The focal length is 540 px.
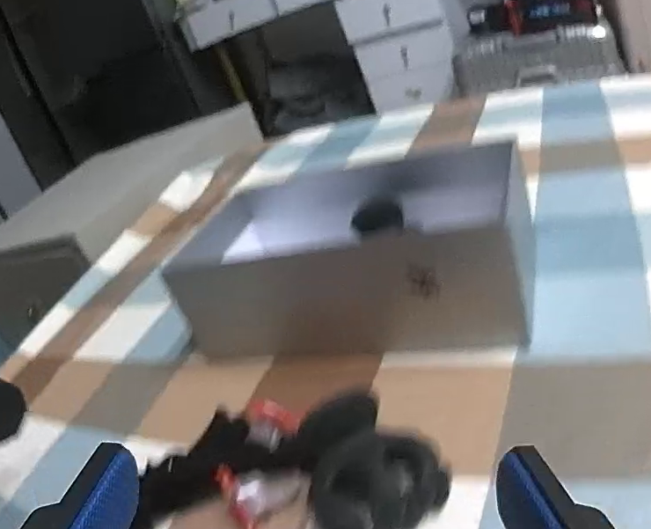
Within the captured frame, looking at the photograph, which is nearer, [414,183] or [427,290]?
[427,290]

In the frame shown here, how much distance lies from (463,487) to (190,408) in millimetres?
156

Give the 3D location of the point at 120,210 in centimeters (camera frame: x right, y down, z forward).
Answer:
(-22.8, -6.2, 57.3)

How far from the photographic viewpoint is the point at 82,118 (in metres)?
2.364

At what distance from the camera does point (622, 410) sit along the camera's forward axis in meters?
0.177

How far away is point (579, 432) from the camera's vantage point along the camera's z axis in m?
0.178

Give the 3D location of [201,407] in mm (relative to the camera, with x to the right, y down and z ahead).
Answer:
(-65, 75, 272)

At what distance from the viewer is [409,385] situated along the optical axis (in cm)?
23.4

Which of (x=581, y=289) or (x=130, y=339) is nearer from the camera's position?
(x=581, y=289)

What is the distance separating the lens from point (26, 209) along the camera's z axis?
0.818 m

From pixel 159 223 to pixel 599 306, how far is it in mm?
470

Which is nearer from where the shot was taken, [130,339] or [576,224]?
[576,224]

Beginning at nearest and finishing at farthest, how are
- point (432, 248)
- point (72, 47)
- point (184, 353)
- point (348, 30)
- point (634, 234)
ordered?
1. point (432, 248)
2. point (634, 234)
3. point (184, 353)
4. point (348, 30)
5. point (72, 47)

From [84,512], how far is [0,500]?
248mm

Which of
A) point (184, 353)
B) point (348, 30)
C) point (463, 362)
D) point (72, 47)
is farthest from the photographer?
point (72, 47)

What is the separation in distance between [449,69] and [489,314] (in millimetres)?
1624

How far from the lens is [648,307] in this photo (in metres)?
0.217

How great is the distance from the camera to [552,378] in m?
0.206

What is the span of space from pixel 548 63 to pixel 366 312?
132.7cm

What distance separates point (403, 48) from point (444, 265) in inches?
64.75

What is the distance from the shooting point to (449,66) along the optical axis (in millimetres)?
1665

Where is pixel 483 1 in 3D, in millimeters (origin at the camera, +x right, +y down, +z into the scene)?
(590, -998, 1815)

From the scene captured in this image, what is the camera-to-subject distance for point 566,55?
1.265m
